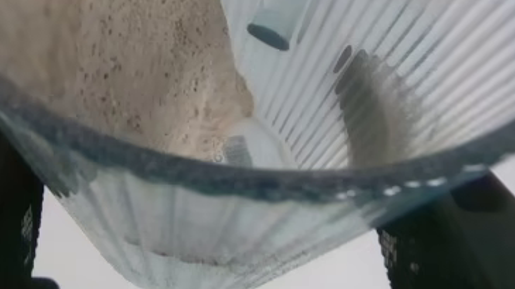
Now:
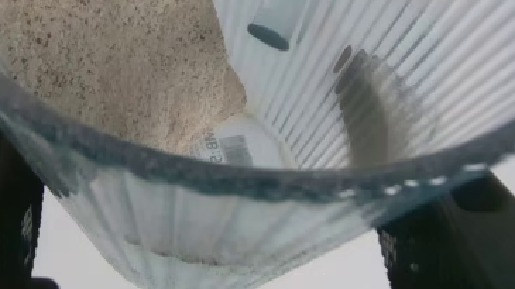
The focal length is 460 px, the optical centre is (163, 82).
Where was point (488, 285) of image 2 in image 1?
on the gripper
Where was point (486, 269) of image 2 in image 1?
on the gripper
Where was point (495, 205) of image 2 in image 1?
on the gripper
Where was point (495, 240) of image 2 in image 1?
on the gripper
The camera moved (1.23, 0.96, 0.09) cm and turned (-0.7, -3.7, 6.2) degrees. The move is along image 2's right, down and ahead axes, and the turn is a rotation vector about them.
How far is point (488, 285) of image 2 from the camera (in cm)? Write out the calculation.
Same point in image 1: it moves with the camera, so can't triangulate
Depth ≈ 6.6 cm
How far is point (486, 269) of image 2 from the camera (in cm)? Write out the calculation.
Same point in image 1: it moves with the camera, so can't triangulate
Depth ≈ 6.8 cm
